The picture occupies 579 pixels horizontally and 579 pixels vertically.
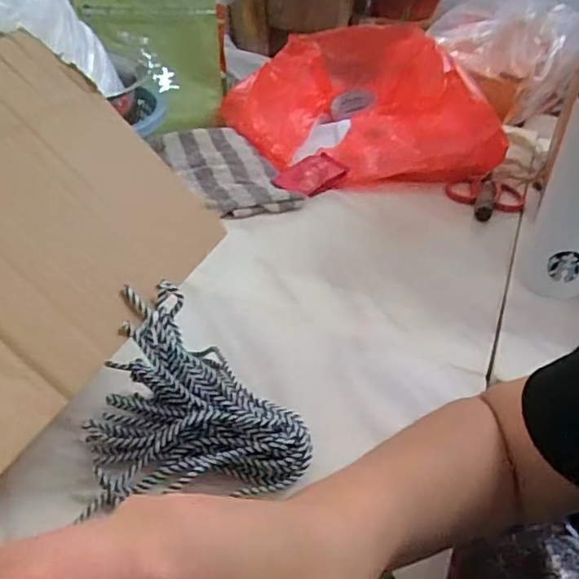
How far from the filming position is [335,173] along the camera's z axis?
0.882 meters

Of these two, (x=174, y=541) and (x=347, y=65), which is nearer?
(x=174, y=541)

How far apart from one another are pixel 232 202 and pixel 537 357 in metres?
0.416

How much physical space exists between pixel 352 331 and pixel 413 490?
353 mm

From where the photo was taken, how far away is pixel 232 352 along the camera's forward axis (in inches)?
21.14

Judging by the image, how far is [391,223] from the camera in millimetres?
819

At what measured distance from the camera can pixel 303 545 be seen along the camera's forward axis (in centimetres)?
18.0

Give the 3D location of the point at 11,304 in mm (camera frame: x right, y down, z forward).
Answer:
(-161, 9, 344)

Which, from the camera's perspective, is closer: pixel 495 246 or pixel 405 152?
pixel 495 246

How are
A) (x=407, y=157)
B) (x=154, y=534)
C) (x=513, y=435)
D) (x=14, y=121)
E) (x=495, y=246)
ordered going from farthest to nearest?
(x=407, y=157)
(x=495, y=246)
(x=14, y=121)
(x=513, y=435)
(x=154, y=534)

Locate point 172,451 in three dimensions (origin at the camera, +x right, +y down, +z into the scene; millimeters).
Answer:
(-82, 113, 416)

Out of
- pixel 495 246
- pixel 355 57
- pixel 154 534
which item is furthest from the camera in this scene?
pixel 355 57

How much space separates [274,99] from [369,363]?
0.538m

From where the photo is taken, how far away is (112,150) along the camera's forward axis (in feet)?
1.479

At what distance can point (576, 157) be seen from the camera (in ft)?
1.989

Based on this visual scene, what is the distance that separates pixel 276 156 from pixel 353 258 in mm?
261

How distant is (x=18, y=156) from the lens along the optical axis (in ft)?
1.288

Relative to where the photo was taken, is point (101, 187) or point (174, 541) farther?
point (101, 187)

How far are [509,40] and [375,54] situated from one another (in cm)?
51.2

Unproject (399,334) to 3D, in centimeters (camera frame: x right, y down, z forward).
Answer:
(11.2, 4.6, 60.7)

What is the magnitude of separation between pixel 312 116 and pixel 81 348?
2.301 ft

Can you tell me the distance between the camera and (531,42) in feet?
4.257

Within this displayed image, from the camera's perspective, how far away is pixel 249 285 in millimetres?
640
